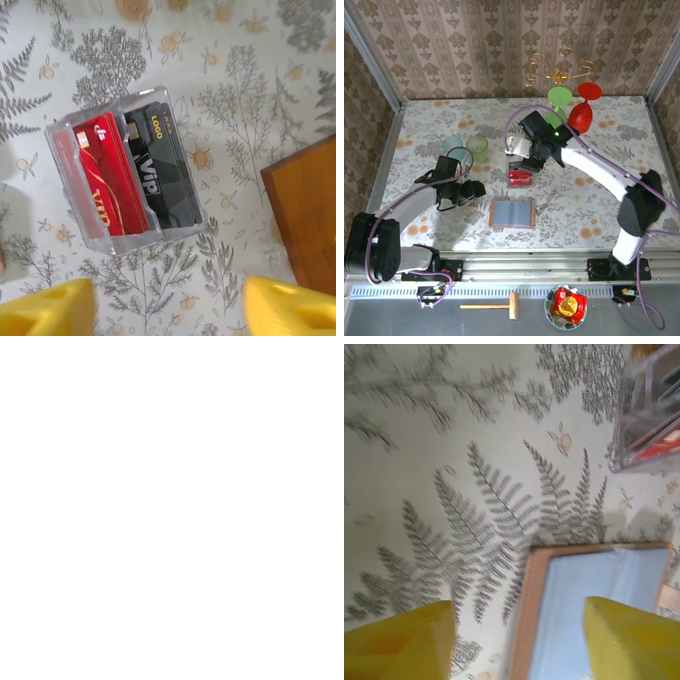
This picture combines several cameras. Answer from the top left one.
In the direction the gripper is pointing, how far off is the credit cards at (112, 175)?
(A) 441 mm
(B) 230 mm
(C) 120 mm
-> C
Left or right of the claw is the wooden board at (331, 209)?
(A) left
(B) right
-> B
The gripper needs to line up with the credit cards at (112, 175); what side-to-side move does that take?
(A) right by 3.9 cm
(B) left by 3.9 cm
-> B
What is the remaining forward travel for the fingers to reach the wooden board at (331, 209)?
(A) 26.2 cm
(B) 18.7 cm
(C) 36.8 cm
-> B
